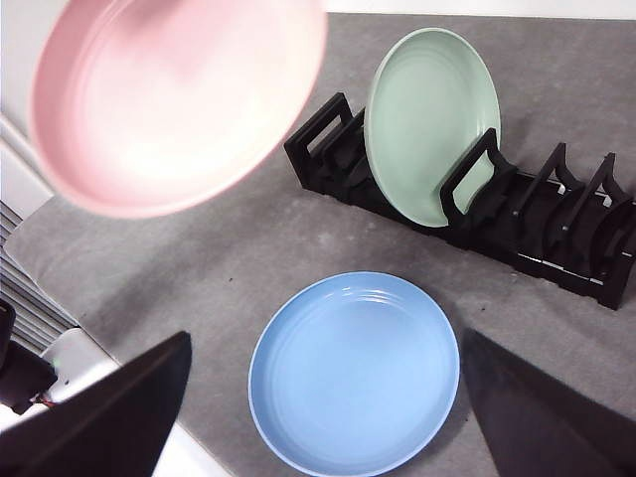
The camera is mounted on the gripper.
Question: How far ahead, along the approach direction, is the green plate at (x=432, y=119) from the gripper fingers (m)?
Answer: In the gripper's forward direction, the gap from the tips to the green plate at (x=432, y=119) measures 0.39 m.

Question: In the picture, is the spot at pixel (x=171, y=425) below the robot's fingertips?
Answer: Yes.

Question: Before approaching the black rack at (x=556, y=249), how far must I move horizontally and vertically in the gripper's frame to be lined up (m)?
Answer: The sideways and vertical offset from the gripper's axis to the black rack at (x=556, y=249) is 0.22 m right and 0.09 m down.

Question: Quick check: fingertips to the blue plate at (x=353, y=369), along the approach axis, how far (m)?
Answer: The gripper's remaining advance to be level with the blue plate at (x=353, y=369) is 0.25 m.

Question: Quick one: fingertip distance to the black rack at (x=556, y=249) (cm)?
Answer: From the fingertips, the distance to the black rack at (x=556, y=249) comes to 37 cm.

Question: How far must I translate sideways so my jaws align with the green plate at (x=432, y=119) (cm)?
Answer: The left/right displacement of the green plate at (x=432, y=119) relative to the tool tip is 11 cm right.

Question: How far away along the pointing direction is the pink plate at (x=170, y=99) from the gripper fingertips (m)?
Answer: To be level with the pink plate at (x=170, y=99), the gripper must still advance 0.23 m.

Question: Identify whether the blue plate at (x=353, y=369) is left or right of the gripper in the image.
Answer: The side of the gripper that the blue plate at (x=353, y=369) is on is the right.

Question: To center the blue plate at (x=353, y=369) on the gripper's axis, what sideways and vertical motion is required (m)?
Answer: The sideways and vertical offset from the gripper's axis to the blue plate at (x=353, y=369) is 0.03 m right and 0.20 m down.

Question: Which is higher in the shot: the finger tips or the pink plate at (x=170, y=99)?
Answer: In the shot, the pink plate at (x=170, y=99) appears higher than the finger tips.

